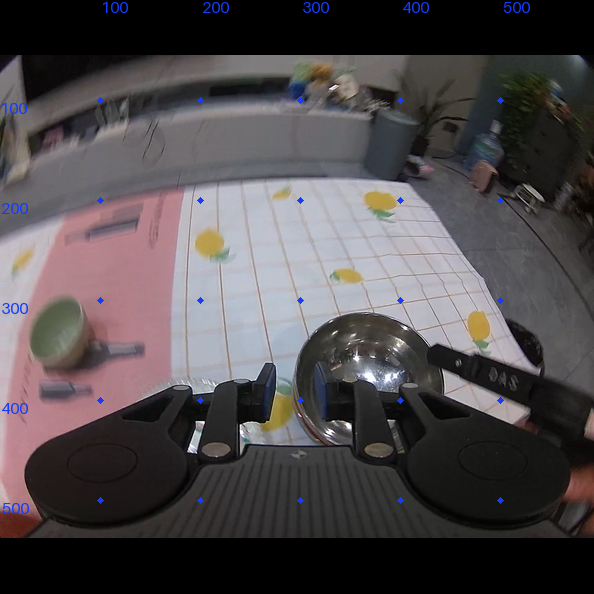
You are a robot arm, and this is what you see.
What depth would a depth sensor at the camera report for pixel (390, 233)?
47.1 cm
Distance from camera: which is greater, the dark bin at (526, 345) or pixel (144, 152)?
Pixel (144, 152)
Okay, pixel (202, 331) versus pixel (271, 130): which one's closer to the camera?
Pixel (202, 331)
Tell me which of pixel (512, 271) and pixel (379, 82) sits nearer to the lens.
Pixel (512, 271)
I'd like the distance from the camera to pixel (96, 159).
104.4 cm
